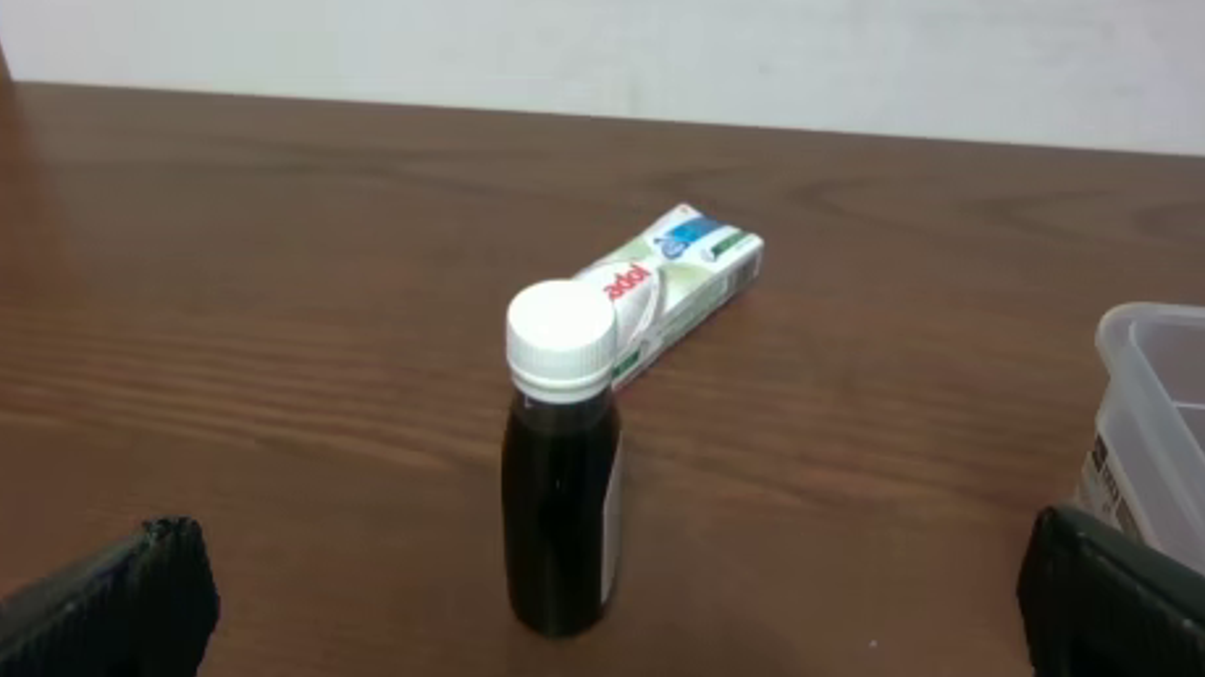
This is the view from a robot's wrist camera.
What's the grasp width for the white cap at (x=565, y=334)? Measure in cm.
2.9 cm
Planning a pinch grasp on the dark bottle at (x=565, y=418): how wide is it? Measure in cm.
3.4 cm
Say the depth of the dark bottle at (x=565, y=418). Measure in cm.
23.4 cm
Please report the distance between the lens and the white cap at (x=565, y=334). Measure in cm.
22.7 cm
